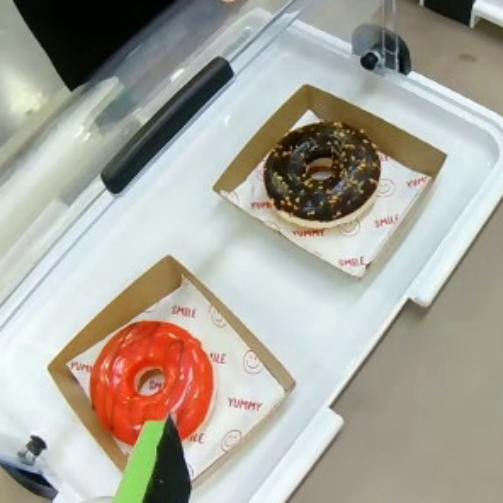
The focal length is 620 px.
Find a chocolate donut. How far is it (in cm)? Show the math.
Pixel: (311, 199)
Opposite edges: (264, 175), (379, 175)
Size in the image = 379 - 264 = 115 px
Physical size ≈ 9.1 cm
Depth = focal length * physical size / size in the image = 620 * 9.1 / 115 = 49.1 cm
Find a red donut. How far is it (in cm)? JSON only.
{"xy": [145, 347], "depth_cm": 42.2}
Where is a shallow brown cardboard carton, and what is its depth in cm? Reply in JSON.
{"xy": [395, 140], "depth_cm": 50.5}
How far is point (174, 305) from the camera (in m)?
0.463
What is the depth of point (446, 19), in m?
0.595
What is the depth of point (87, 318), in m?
0.463
